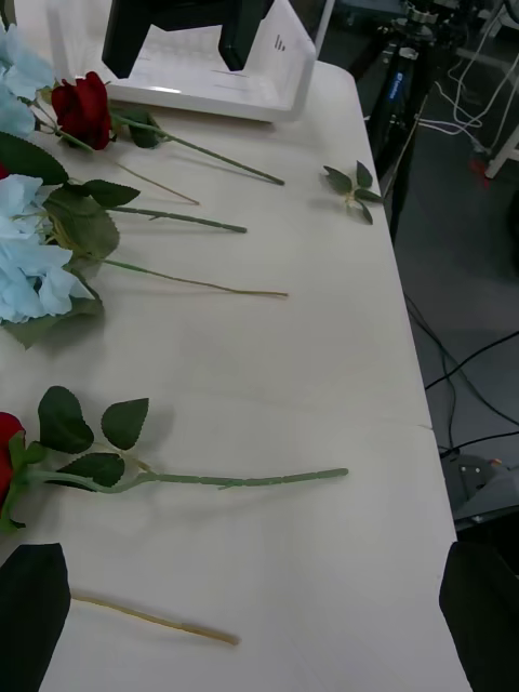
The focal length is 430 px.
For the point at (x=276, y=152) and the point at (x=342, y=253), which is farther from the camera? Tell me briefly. The point at (x=276, y=152).
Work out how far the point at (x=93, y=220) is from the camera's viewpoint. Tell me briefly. Roughly 46.7 centimetres from the viewpoint.
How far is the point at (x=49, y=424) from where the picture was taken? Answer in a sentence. It's 30.6 centimetres away.
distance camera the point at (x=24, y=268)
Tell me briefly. About 32.8 centimetres from the camera.
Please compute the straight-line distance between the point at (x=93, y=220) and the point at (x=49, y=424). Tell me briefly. About 25.6 centimetres.
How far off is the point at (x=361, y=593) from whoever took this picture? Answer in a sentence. I'd estimate 30.8 centimetres.
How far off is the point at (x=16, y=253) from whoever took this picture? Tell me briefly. Estimated at 32.8 centimetres.
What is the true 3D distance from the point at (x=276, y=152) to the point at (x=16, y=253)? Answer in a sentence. I'd say 45.4 centimetres.
